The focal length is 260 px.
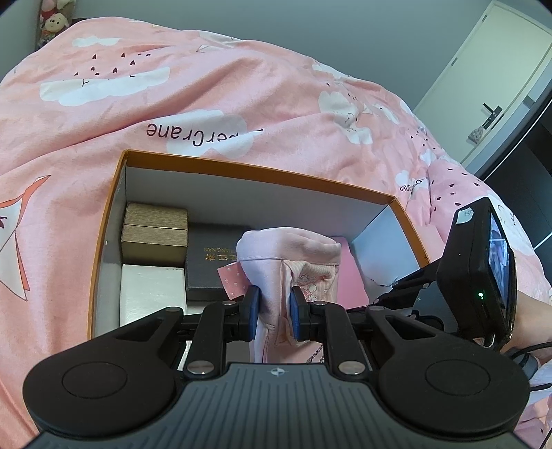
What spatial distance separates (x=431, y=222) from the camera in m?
0.470

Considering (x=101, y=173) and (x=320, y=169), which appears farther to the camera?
(x=320, y=169)

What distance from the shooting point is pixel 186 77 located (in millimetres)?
335

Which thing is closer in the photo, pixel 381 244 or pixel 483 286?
pixel 483 286

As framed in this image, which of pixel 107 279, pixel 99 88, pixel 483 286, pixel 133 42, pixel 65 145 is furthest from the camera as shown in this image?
pixel 133 42

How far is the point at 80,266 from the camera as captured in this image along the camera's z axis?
7.30 inches

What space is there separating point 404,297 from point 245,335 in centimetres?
18.2

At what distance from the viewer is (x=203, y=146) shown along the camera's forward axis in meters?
0.338

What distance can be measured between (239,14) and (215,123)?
1.601 meters

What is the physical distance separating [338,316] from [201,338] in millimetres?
48

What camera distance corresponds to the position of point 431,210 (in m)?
0.503

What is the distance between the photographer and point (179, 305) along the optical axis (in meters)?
0.205

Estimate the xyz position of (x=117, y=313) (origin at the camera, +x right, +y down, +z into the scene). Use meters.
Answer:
(-0.127, 0.066, 0.169)

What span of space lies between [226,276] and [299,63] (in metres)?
0.928

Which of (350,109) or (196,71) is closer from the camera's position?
(196,71)

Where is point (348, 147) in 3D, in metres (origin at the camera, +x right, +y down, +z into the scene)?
(0.135, -0.157, 0.455)

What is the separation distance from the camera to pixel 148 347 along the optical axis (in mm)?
64

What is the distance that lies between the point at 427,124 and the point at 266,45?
6.493 feet

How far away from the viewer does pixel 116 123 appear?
0.850ft

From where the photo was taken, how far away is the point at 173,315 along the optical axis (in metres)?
0.088

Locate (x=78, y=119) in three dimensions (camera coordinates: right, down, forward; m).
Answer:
(-0.245, -0.138, 0.226)

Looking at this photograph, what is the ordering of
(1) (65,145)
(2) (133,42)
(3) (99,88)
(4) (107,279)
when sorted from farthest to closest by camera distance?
(2) (133,42) → (3) (99,88) → (1) (65,145) → (4) (107,279)

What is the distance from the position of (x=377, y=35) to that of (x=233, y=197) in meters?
2.146
